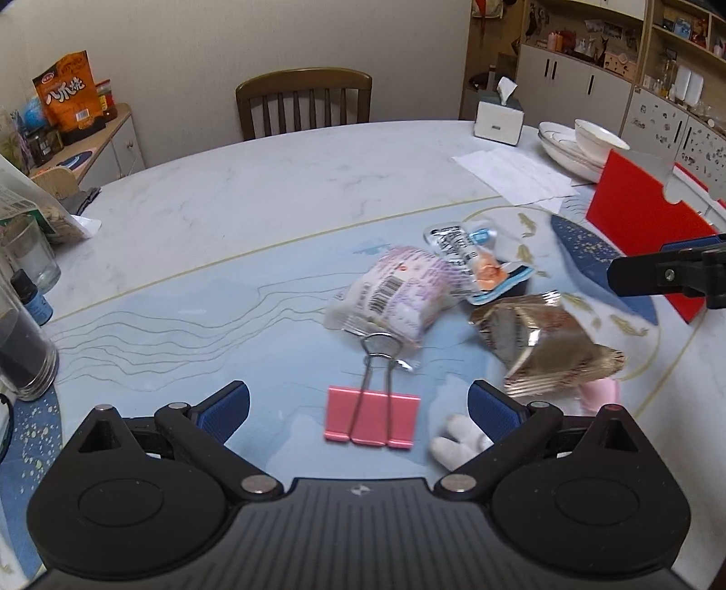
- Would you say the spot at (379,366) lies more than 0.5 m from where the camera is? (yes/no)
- no
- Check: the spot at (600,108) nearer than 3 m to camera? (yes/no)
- yes
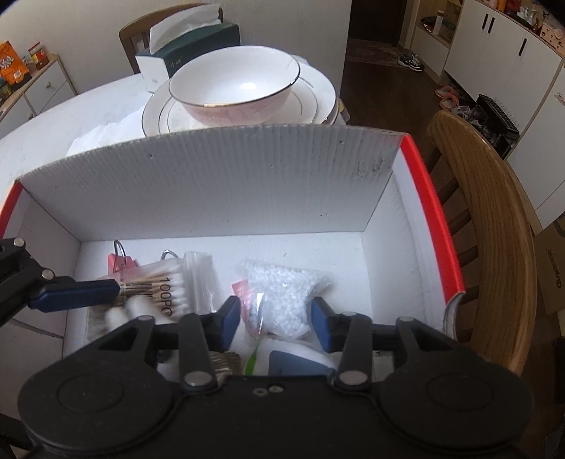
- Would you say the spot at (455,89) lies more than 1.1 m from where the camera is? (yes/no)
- yes
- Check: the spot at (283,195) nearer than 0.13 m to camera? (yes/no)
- no
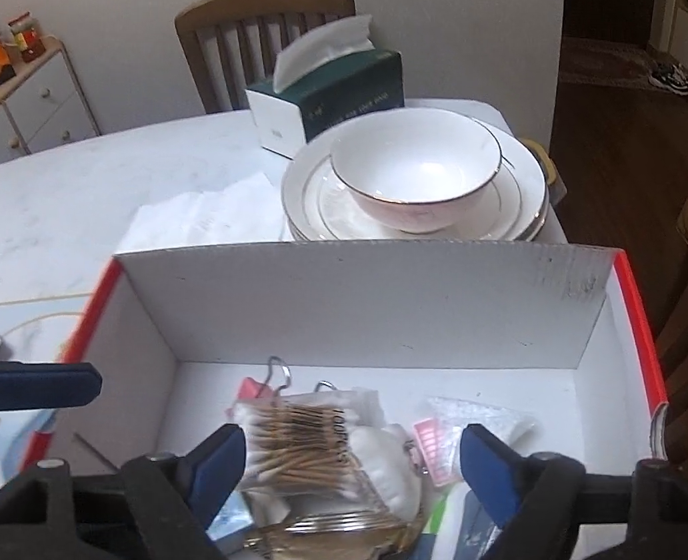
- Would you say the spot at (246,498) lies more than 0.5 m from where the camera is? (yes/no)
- no
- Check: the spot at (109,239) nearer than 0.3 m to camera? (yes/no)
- no
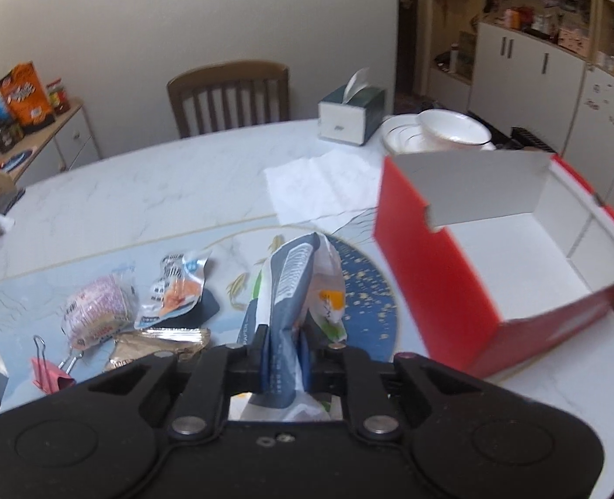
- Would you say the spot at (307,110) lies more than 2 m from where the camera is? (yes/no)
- no
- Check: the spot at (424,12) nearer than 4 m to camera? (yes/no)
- yes
